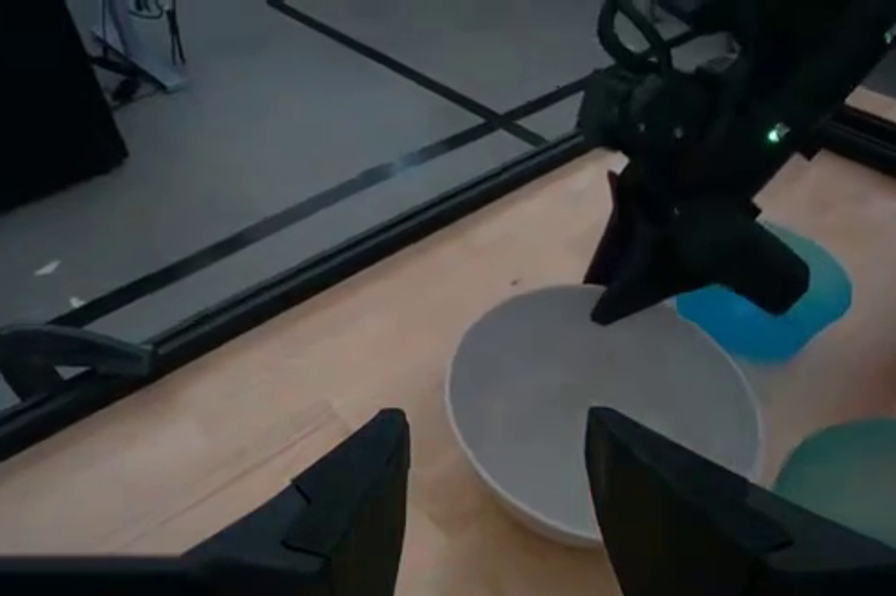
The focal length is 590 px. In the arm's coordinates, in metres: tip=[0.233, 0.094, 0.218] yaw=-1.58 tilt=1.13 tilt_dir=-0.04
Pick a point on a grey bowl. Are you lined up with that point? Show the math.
Grey bowl: at (538, 393)
Where the gripper would land if it went straight down: below the picture
Error right in the picture ≈ 0.063 m
Error up in the picture ≈ 0.182 m
Picture right, in the arm's axes = (cos(yaw), sin(yaw)) = (cos(-1.58), sin(-1.58)) = (-0.009, -1.000)
Picture up, in the arm's axes = (-sin(yaw), cos(yaw)) = (1.000, -0.009)
Move = error right * picture right + error up * picture up = 0.063 * (-0.009, -1.000) + 0.182 * (1.000, -0.009) = (0.181, -0.065) m
Goal = tip + move = (0.233, 0.094) + (0.181, -0.065) = (0.414, 0.029) m
Length of the move = sqrt(0.181^2 + (-0.065)^2) = 0.192 m
Lined up (within 0.02 m)? 0.192 >= 0.02, so no
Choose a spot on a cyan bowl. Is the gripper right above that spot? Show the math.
Cyan bowl: at (772, 333)
Where the gripper would land if it went straight down: below the picture
Error right in the picture ≈ 0.239 m
Error up in the picture ≈ 0.237 m
Picture right, in the arm's axes = (cos(yaw), sin(yaw)) = (cos(-1.58), sin(-1.58)) = (-0.009, -1.000)
Picture up, in the arm's axes = (-sin(yaw), cos(yaw)) = (1.000, -0.009)
Move = error right * picture right + error up * picture up = 0.239 * (-0.009, -1.000) + 0.237 * (1.000, -0.009) = (0.235, -0.241) m
Goal = tip + move = (0.233, 0.094) + (0.235, -0.241) = (0.468, -0.147) m
Length of the move = sqrt(0.235^2 + (-0.241)^2) = 0.337 m
Lined up (within 0.02 m)? 0.337 >= 0.02, so no
